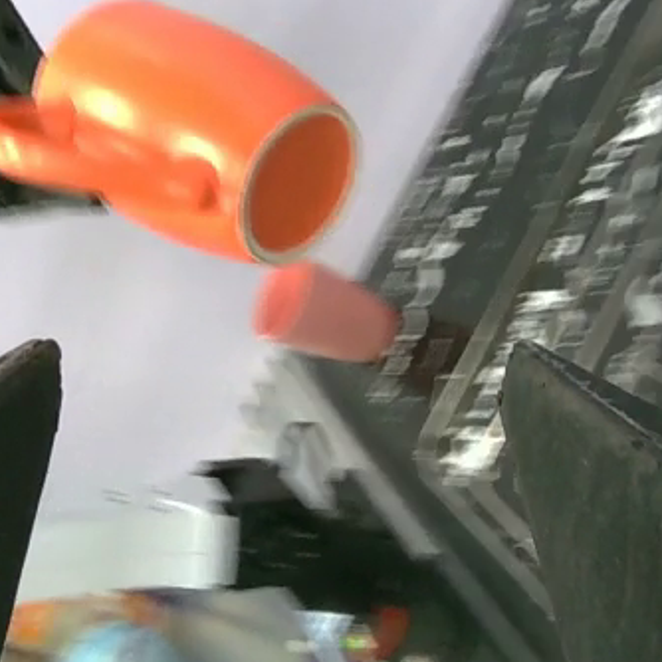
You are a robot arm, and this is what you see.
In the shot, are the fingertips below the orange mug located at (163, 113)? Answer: yes
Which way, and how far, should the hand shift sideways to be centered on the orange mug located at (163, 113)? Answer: left 3.6 centimetres
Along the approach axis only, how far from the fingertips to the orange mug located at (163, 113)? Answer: roughly 11.2 centimetres
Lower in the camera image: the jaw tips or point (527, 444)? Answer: point (527, 444)
